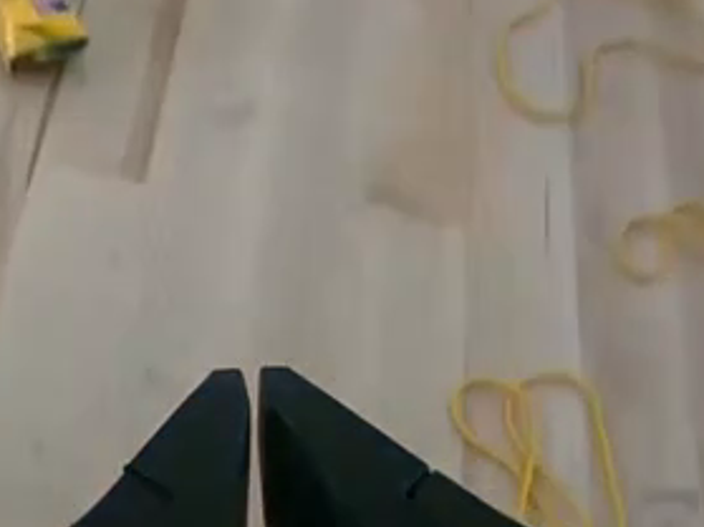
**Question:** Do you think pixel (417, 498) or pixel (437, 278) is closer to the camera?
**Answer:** Pixel (417, 498)

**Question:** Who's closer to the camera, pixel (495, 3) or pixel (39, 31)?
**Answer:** Pixel (39, 31)

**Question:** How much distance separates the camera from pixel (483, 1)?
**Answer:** 41.1 cm

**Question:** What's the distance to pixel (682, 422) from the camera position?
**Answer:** 33.9 cm

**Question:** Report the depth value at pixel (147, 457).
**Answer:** 7.5 cm

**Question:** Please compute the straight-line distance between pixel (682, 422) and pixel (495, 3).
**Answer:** 20.7 cm

